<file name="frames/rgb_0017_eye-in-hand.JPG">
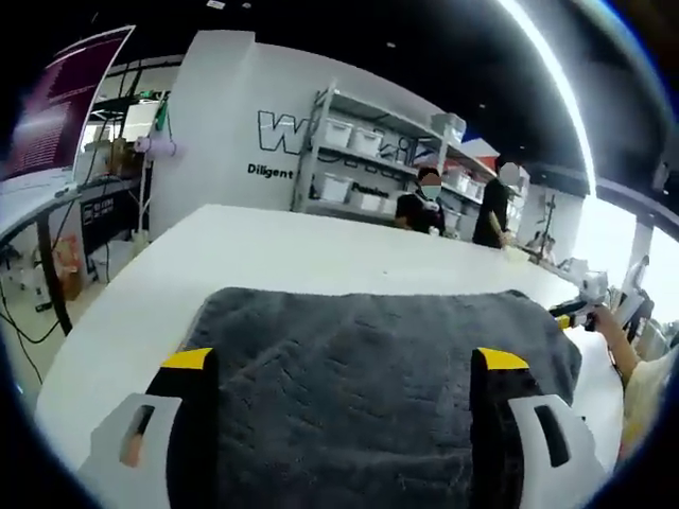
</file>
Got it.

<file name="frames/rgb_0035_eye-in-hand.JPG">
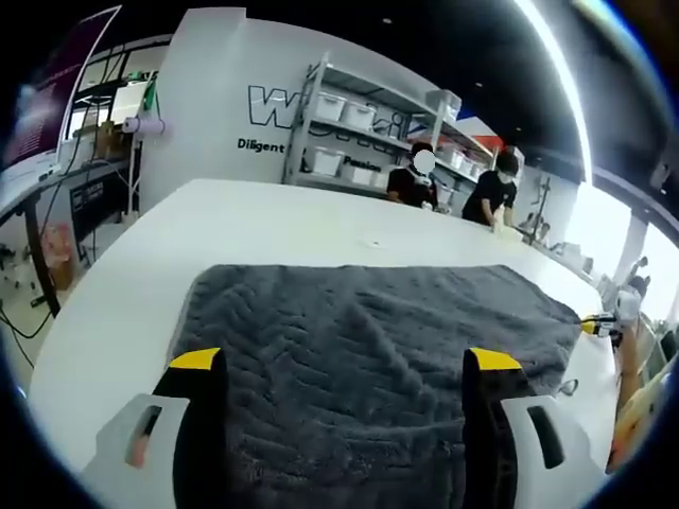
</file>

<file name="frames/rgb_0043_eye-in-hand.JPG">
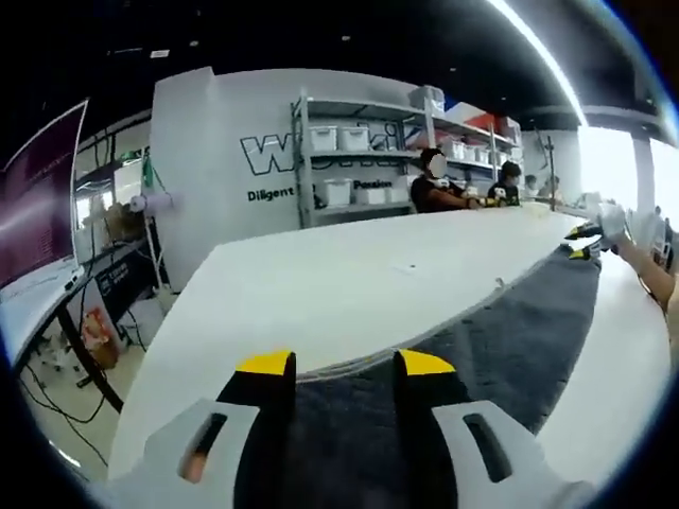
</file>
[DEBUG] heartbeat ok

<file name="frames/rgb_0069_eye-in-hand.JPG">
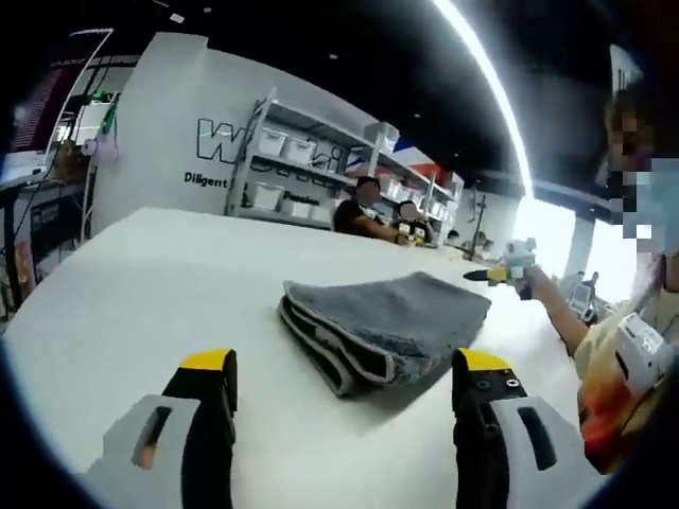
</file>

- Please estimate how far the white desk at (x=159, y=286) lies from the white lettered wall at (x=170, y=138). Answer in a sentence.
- From the white desk at (x=159, y=286) to the white lettered wall at (x=170, y=138) it is 98.5 in.
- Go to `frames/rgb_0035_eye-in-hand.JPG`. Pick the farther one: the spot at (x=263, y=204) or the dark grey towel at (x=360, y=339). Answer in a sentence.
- Between the spot at (x=263, y=204) and the dark grey towel at (x=360, y=339), the object deeper in the scene is the spot at (x=263, y=204).
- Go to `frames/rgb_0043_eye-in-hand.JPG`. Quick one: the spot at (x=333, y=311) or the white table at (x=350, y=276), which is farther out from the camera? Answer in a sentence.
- From the camera's viewpoint, the farther of the white table at (x=350, y=276) and the spot at (x=333, y=311) is the white table at (x=350, y=276).
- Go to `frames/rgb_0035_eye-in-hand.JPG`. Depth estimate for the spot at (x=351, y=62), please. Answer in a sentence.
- The distance between the camera and the spot at (x=351, y=62) comes out to 79.6 in.
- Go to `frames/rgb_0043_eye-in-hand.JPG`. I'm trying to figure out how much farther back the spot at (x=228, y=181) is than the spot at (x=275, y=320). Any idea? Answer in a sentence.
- The distance from the camera to the spot at (x=228, y=181) exceeds that to the spot at (x=275, y=320) by 73.1 in.
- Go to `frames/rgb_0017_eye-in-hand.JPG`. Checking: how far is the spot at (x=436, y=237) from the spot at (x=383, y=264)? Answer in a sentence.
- Measured in 3D, the distance from the spot at (x=436, y=237) to the spot at (x=383, y=264) is 33.5 in.
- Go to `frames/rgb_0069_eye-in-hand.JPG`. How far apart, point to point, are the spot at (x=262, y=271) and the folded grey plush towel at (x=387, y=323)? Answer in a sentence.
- The distance from the spot at (x=262, y=271) to the folded grey plush towel at (x=387, y=323) is 9.2 in.
